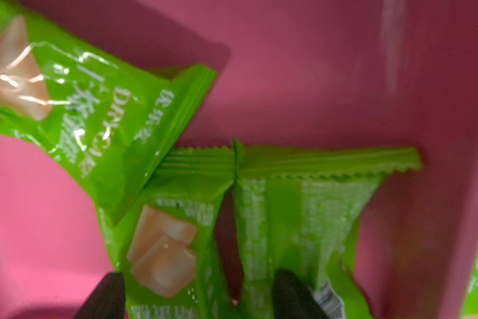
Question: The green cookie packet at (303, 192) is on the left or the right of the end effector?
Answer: Right

